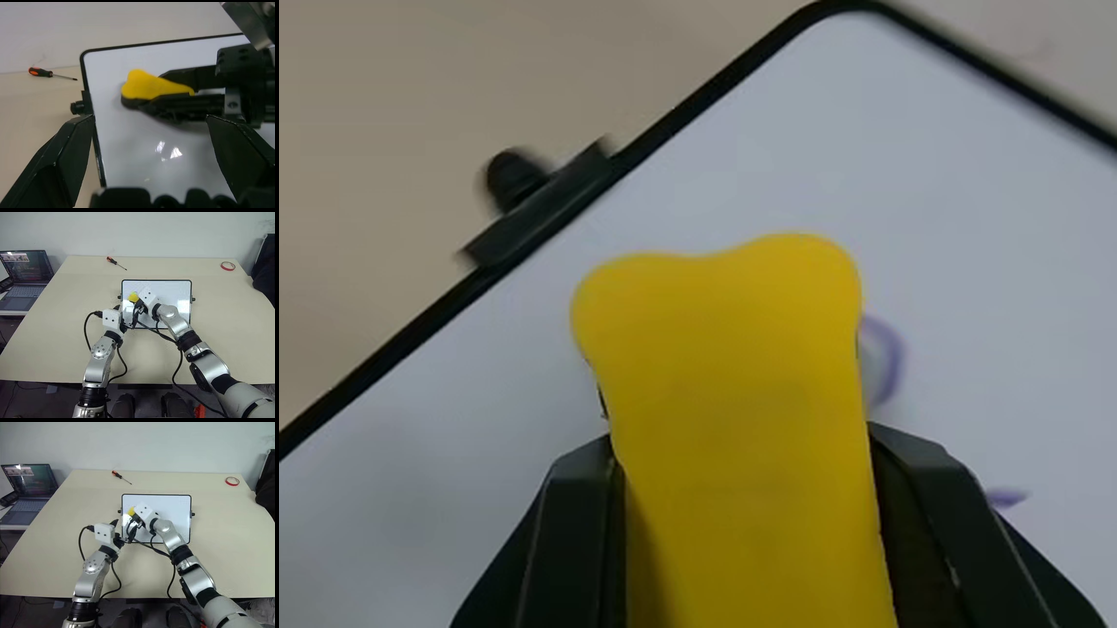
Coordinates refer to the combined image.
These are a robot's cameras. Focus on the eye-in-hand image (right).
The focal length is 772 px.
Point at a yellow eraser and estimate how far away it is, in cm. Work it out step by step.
Position in the image: (753, 507)
Edge pixels: (635, 555), (878, 524)
Span in pixels = sqrt((878 - 635)**2 + (555 - 524)**2) = 245 px
True span ~ 2.7 cm
Distance = focal length * true span / span in pixels = 772 * 2.7 / 245 = 8.5 cm
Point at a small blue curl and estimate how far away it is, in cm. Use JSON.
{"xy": [887, 355], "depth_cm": 11.4}
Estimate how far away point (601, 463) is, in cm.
9.1
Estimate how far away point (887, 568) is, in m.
0.084
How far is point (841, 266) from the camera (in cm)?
9.7
